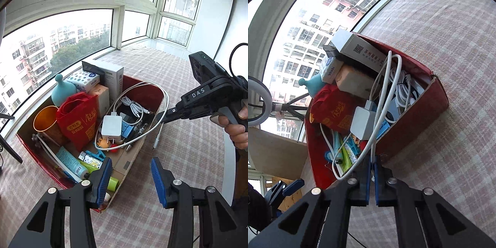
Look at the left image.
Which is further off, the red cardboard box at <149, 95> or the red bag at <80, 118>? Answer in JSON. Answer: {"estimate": "red cardboard box"}
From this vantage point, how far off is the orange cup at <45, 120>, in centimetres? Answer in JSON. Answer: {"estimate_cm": 23}
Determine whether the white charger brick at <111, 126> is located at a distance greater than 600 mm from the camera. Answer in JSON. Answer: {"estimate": false}
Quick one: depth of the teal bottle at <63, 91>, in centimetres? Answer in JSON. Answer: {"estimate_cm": 22}
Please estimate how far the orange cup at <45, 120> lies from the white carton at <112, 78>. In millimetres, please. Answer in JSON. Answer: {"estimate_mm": 194}
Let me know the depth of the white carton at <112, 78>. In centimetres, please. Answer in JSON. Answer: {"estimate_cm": 28}
